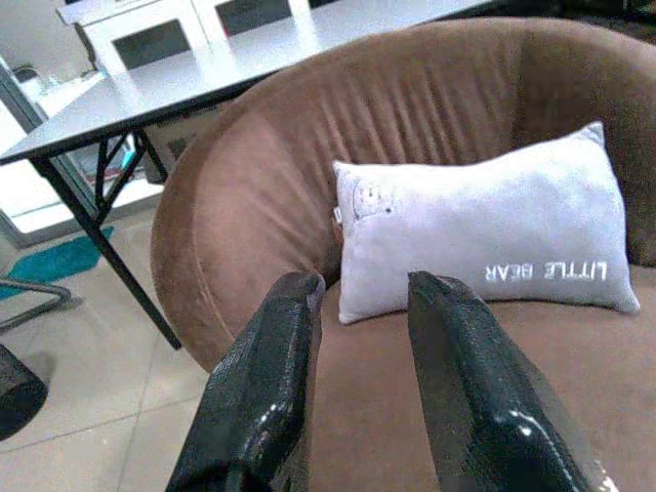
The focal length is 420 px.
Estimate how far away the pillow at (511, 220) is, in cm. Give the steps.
Real span ≈ 38.6 cm
Edge pixels: (343, 227), (624, 216)
Span in the image = sqrt((624 - 343)^2 + (227 - 216)^2) = 281 px
Depth = focal length * real span / span in the image = 420 * 38.6 / 281 = 57.7 cm
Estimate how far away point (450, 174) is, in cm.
61.4
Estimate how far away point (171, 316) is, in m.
0.59
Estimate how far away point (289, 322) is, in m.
0.07
